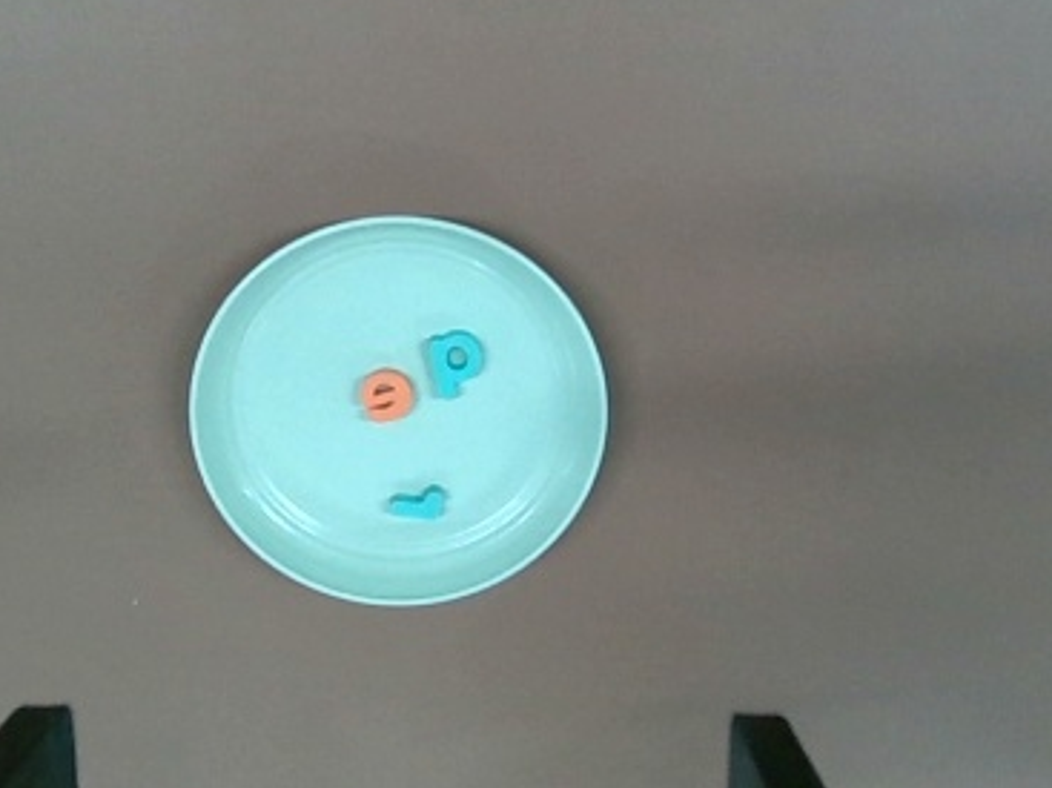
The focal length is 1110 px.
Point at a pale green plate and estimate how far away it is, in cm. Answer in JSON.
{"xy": [311, 474], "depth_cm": 55.6}
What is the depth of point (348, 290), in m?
0.530
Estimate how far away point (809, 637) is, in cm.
60.0
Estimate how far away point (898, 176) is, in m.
0.530
